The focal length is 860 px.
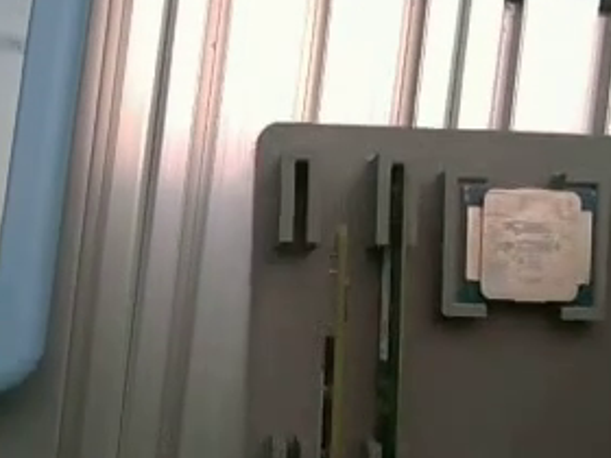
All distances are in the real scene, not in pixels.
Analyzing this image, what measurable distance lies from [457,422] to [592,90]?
148 millimetres

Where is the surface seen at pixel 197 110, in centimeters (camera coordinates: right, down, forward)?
(-4.4, -4.8, 35.7)

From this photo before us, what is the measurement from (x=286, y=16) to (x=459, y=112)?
8.0 centimetres

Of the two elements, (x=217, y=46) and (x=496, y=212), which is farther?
(x=217, y=46)

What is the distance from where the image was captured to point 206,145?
0.35m

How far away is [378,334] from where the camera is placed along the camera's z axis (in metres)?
0.34

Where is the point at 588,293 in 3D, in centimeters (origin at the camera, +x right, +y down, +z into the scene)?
(11.0, 2.6, 34.1)

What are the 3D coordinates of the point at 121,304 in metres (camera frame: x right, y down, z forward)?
(-0.074, 0.030, 0.342)

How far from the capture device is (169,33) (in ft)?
1.18

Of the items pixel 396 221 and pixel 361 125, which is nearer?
pixel 396 221

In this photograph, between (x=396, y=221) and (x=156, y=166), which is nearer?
(x=396, y=221)

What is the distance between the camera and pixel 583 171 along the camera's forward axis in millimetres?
357

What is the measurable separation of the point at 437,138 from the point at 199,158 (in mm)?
96

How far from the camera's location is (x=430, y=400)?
342 millimetres

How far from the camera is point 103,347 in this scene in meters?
0.34

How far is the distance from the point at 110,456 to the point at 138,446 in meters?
0.01

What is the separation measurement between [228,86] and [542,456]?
0.644 feet

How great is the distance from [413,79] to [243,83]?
70 millimetres

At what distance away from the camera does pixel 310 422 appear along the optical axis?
1.102 ft

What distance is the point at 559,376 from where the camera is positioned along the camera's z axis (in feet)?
1.14

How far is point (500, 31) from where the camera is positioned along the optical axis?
0.37 meters
